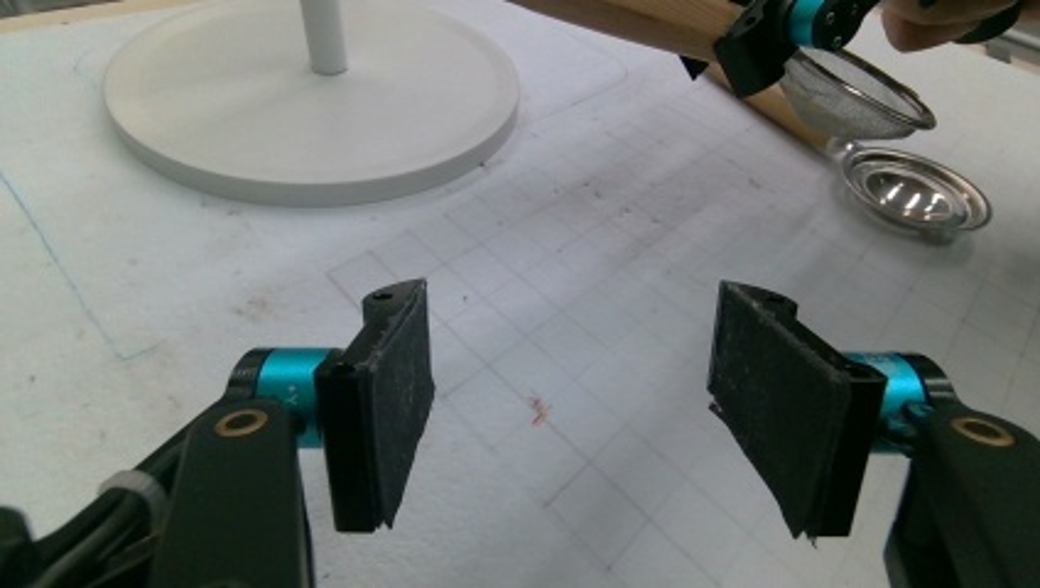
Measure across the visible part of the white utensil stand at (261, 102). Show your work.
Real span ≈ 19.5 cm
Endpoints: (106, 102), (516, 102)
Span in the image = 516 − 106 = 410 px
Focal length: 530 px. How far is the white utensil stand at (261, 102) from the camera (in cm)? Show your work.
Depth = focal length × real span ÷ span in the image = 530 × 19.5 ÷ 410 = 25.2 cm
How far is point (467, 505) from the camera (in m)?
0.153
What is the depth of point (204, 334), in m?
0.181
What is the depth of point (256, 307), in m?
0.190
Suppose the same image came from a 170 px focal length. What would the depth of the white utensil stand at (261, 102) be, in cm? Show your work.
Depth = focal length × real span ÷ span in the image = 170 × 19.5 ÷ 410 = 8.1 cm
